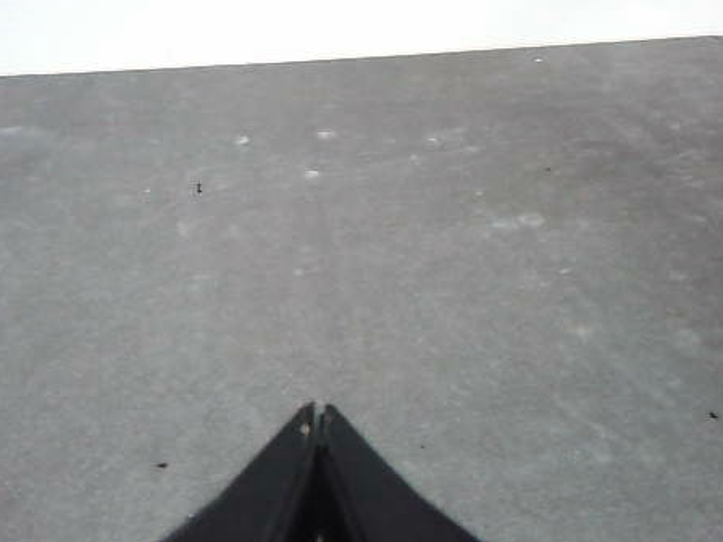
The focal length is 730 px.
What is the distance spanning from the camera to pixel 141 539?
9.62 inches

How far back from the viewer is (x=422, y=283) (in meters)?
0.383

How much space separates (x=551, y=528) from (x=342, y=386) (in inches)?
3.99

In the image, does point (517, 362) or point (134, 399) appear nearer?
point (134, 399)

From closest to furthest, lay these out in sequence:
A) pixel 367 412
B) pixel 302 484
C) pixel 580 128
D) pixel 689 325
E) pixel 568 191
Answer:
1. pixel 302 484
2. pixel 367 412
3. pixel 689 325
4. pixel 568 191
5. pixel 580 128

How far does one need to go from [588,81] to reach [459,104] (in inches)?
4.97

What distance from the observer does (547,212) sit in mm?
450

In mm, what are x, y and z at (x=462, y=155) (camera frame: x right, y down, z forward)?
(71, -81, 523)

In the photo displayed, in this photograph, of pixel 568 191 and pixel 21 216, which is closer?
pixel 21 216

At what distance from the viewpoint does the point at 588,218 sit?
442 mm

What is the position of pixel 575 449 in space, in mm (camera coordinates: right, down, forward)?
(81, 68, 284)

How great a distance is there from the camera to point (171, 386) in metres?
0.312

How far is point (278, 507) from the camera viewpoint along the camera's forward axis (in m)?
0.092

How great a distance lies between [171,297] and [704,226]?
0.301 m

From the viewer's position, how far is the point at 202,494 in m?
0.261

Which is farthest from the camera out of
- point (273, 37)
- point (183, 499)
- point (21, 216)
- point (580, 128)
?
point (273, 37)

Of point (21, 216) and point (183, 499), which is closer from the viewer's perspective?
point (183, 499)

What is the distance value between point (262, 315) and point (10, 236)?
0.177m

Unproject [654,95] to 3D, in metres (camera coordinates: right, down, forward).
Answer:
(0.238, -0.143, 0.618)

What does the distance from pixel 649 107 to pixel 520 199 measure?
0.666 feet

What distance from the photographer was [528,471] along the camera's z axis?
27.4cm

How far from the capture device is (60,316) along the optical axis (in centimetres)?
35.5

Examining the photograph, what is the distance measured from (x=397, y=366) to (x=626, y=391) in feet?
0.312
